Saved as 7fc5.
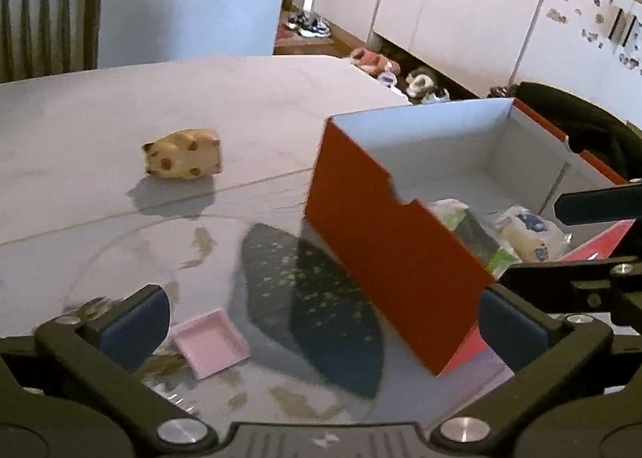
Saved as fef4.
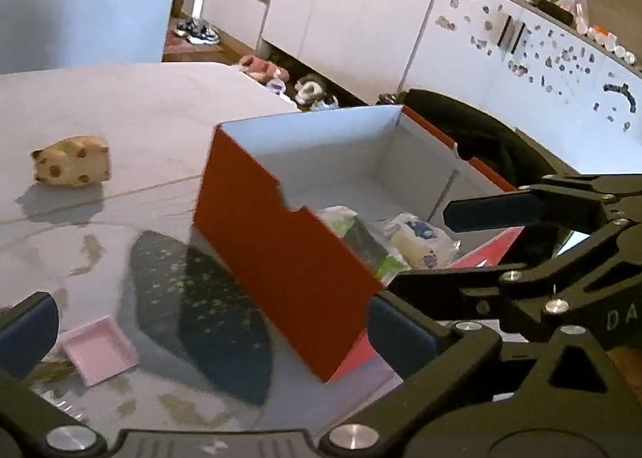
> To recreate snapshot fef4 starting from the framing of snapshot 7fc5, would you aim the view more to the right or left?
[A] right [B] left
[A]
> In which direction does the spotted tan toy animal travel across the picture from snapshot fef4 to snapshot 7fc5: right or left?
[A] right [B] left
[A]
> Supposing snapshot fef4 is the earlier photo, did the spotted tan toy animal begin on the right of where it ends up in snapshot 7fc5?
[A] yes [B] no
[B]
